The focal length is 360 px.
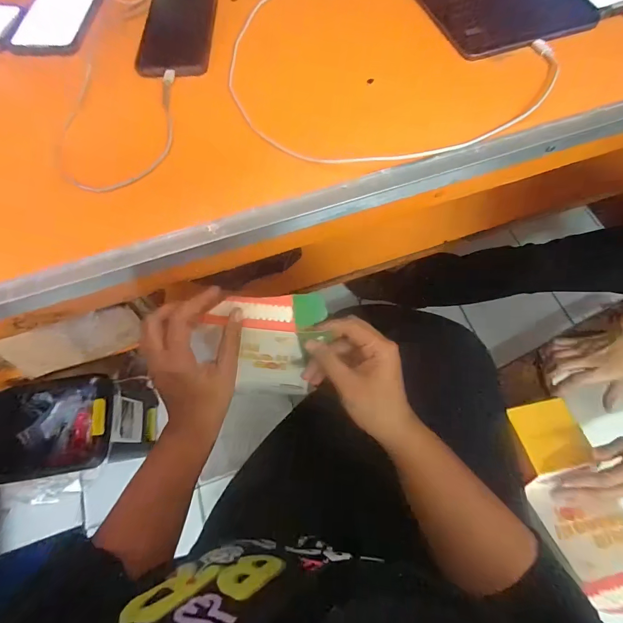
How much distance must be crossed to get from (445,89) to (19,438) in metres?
1.016

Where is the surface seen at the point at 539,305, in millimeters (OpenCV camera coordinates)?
(707, -28, 1099)

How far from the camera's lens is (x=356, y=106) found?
1.284 feet

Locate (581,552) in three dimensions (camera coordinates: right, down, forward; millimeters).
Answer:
(333, 292, 464)

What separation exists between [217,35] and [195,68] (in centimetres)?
6.3

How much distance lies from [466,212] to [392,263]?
0.758 feet

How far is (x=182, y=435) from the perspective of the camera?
0.336 meters

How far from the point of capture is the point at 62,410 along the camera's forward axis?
844 mm

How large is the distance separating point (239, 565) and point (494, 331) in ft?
3.658

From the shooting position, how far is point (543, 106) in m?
0.512

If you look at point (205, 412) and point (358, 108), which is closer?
point (205, 412)

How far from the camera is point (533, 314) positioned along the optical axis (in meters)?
1.095

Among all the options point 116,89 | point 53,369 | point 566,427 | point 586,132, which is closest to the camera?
point 586,132

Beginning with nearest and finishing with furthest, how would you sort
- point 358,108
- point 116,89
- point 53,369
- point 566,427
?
point 358,108
point 116,89
point 566,427
point 53,369

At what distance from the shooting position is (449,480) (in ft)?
1.052

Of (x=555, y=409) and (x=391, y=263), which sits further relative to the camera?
(x=391, y=263)

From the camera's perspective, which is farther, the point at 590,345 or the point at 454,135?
the point at 590,345

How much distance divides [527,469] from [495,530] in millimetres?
252

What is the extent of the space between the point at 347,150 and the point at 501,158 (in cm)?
16.6

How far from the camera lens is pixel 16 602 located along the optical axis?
282 mm

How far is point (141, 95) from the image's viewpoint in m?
0.482

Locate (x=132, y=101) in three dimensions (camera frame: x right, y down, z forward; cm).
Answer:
(-25.1, -29.8, 48.2)

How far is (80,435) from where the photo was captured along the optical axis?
84.8cm
